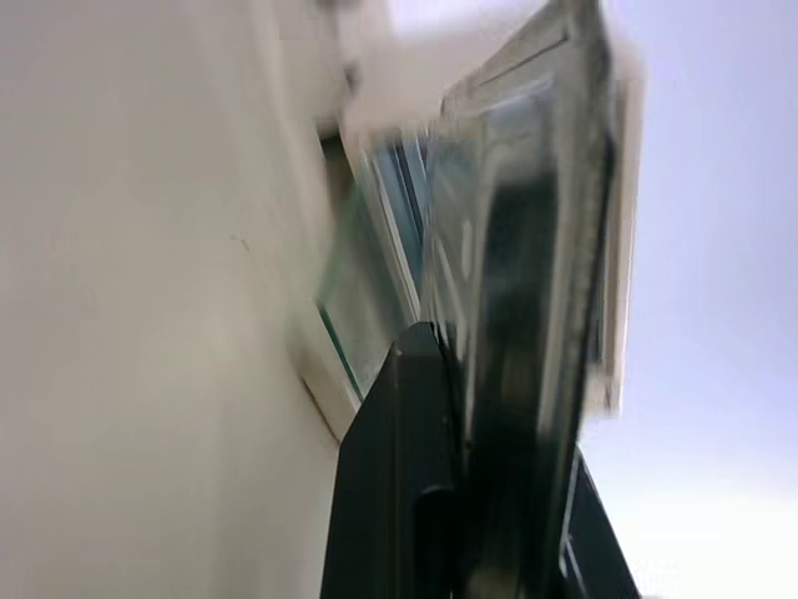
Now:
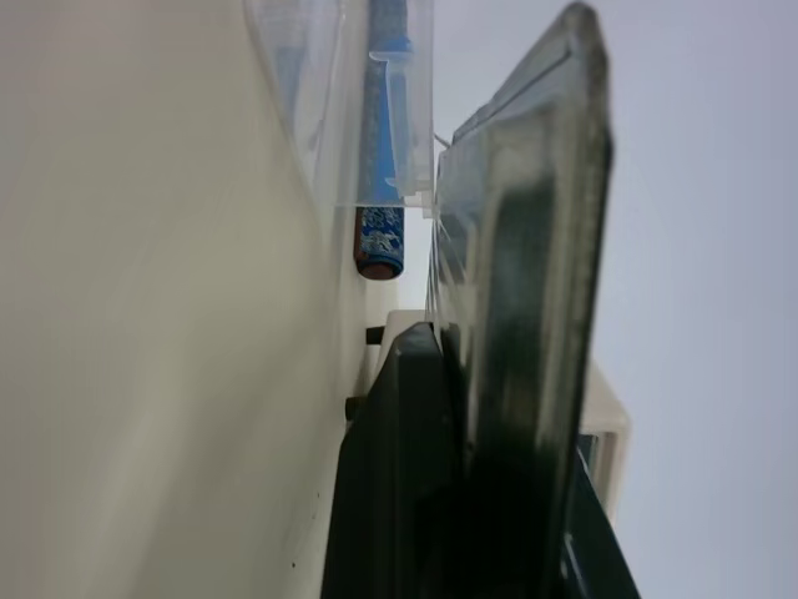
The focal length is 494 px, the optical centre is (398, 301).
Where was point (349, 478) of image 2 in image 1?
on the gripper
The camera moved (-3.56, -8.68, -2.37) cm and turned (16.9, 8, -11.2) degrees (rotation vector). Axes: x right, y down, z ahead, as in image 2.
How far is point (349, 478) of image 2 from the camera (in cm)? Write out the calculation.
In image 1: it moves with the camera, so can't triangulate
Depth ≈ 6.2 cm
